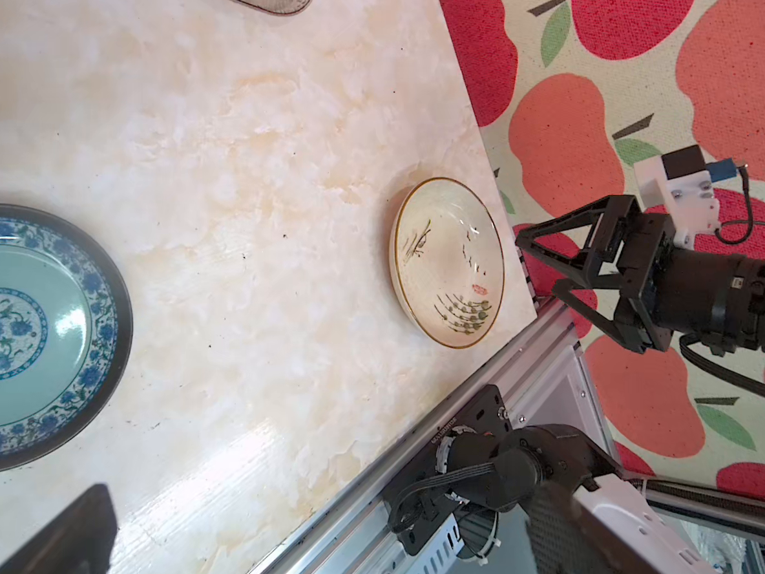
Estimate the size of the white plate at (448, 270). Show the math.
Actual size ≈ 18.1 cm
Edges: (439, 177), (454, 347)
Size in pixels = √((454 − 439)² + (347 − 177)²) = 171 px
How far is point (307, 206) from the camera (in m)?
0.422
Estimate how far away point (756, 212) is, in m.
0.457
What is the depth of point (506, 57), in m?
0.600
